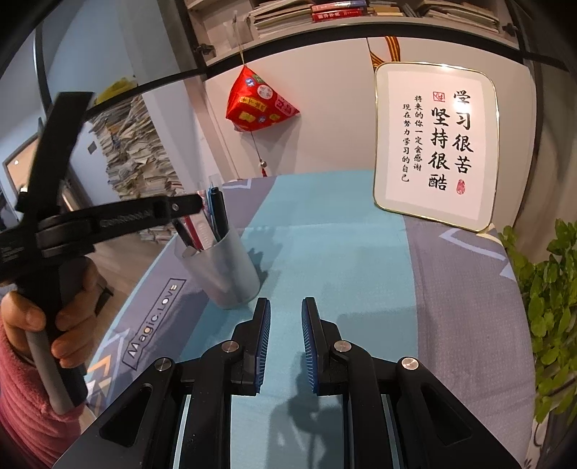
Quick one: depth of the spot at pixel column 212, row 114? Use a full sentence.
Measured from the camera, the spot at pixel column 212, row 114 is 0.632 metres away.
Need depth of the spot at pixel column 363, row 246 from the camera. Use a full sentence.
Looking through the camera, the spot at pixel column 363, row 246 is about 0.278 metres away.
Measure the straight-line distance from the spot at pixel column 212, row 114 to the spot at pixel column 448, row 328. Use a full sentence.
The spot at pixel column 212, row 114 and the spot at pixel column 448, row 328 are 0.818 metres apart.
Say the depth of the spot at pixel column 193, row 148. Use a full sentence.
In camera coordinates, the spot at pixel column 193, row 148 has a depth of 0.686 metres.
Checking: how far is the spot at pixel column 448, row 328 from my camera right now? Use a full sentence.
The distance between the lens and the spot at pixel column 448, row 328 is 0.167 metres.
Can you see whether the spot at pixel column 197, row 69 or the spot at pixel column 423, row 250 is farther from the camera? Use a full sentence.
Between the spot at pixel column 197, row 69 and the spot at pixel column 423, row 250, the greater distance from the camera belongs to the spot at pixel column 197, row 69.
Are the camera and the spot at pixel column 386, row 133 separated by more than 0.1 metres? True or false?
True.
